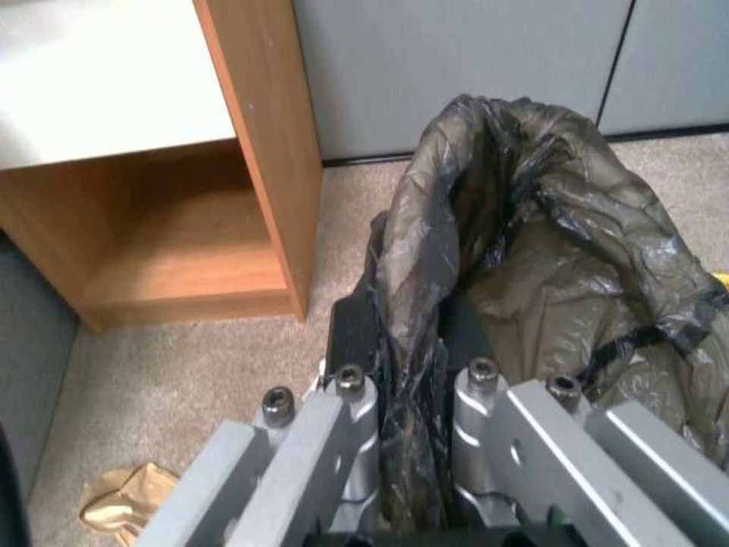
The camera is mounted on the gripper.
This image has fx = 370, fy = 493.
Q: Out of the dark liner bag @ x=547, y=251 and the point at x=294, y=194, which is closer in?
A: the dark liner bag @ x=547, y=251
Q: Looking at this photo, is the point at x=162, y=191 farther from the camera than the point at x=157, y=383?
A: yep
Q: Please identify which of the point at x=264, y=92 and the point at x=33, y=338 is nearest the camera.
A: the point at x=264, y=92
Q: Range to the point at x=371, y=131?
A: 789 millimetres
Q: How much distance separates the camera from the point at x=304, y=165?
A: 688 millimetres
